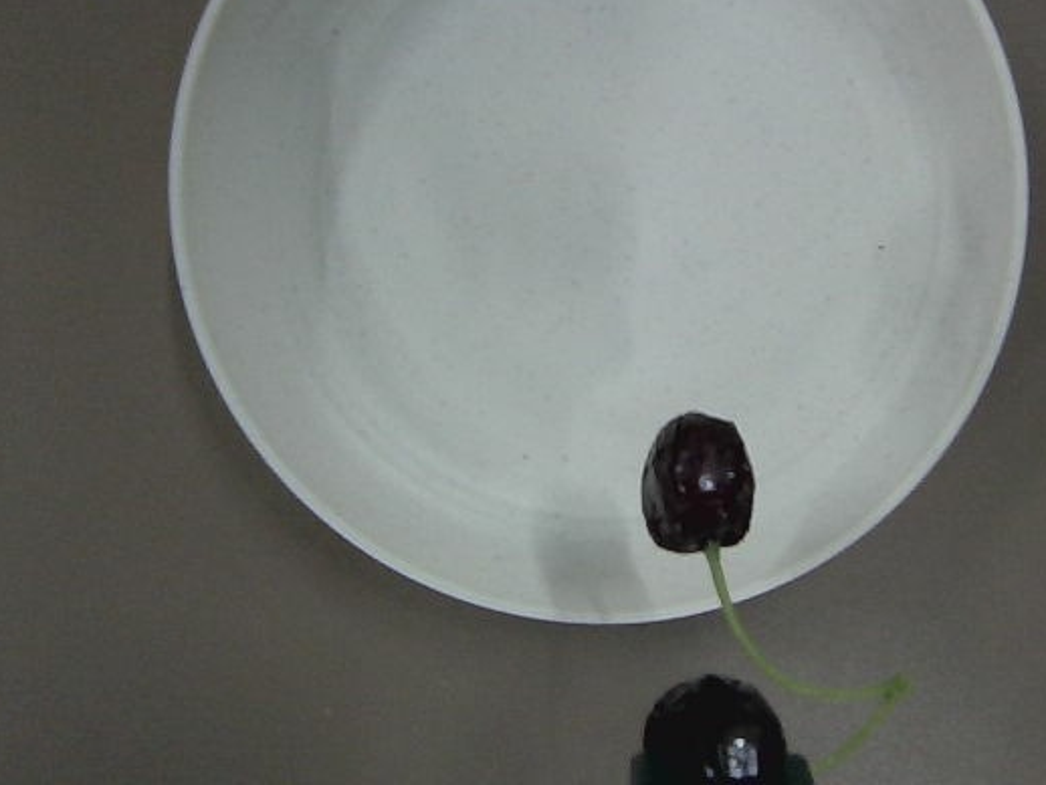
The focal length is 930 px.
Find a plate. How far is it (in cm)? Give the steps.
Location: (598, 128)
Endpoints: (172, 219), (1024, 219)
Span in the image = 1024 − 172 = 852 px
True span ≈ 19.7 cm
Depth = focal length × true span / span in the image = 930 × 19.7 / 852 = 21.5 cm
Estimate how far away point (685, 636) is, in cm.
25.9
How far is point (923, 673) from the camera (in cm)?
26.4
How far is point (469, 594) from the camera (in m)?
0.227
